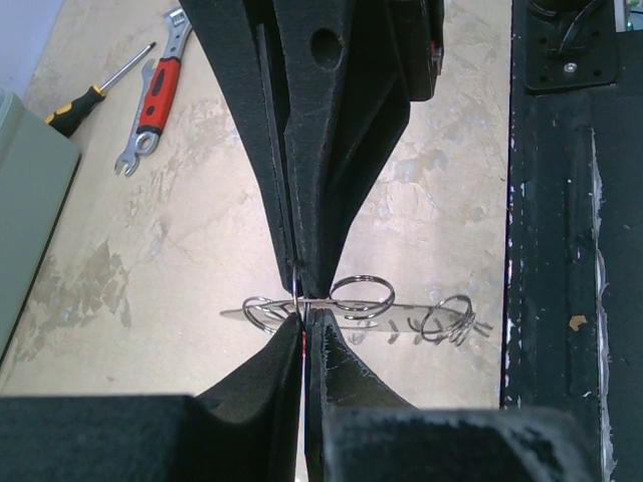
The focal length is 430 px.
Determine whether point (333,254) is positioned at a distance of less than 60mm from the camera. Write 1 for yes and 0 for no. 0
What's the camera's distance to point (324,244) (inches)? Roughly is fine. 6in
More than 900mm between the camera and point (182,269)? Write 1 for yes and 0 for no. 0
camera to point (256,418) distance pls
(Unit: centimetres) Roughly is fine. 7cm
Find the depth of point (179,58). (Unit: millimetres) 562mm
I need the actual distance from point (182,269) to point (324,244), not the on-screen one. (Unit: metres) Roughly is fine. 0.35m
